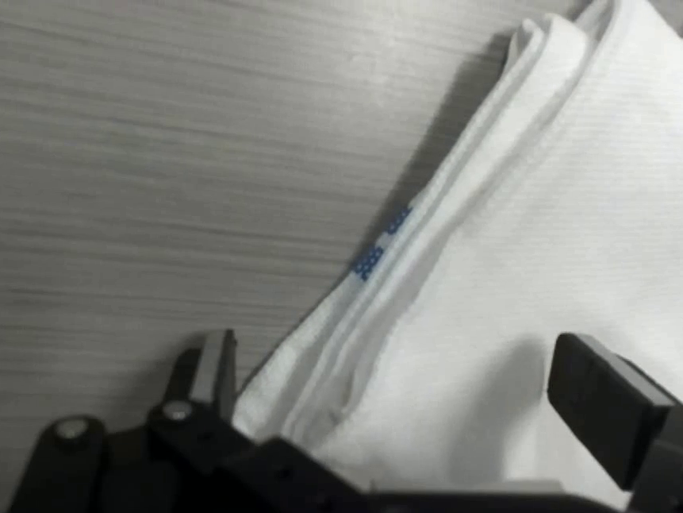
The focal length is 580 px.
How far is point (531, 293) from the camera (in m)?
0.159
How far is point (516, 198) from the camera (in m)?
0.152
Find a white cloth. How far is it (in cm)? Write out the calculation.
Location: (592, 223)
Opposite edges: (511, 48), (511, 478)
Apparent span = 478 − 48 = 430 px
True span ≈ 12.2 cm
Depth = focal length × true span ÷ apparent span = 580 × 12.2 ÷ 430 = 16.5 cm
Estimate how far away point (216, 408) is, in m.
0.123
